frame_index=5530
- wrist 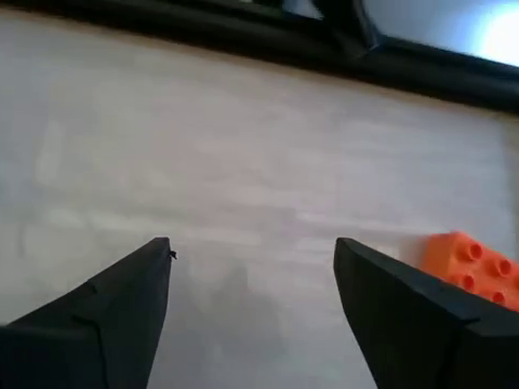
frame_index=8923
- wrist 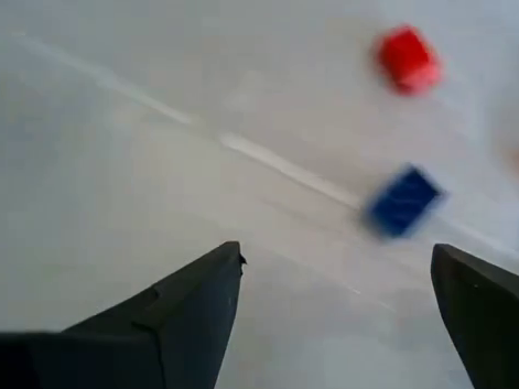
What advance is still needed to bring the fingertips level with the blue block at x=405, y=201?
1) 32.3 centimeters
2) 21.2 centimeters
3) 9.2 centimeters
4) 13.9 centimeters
4) 13.9 centimeters
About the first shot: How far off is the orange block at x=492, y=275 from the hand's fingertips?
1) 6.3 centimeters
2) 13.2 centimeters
2) 13.2 centimeters
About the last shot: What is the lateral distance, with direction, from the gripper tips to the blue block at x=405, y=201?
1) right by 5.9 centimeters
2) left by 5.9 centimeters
1) right by 5.9 centimeters
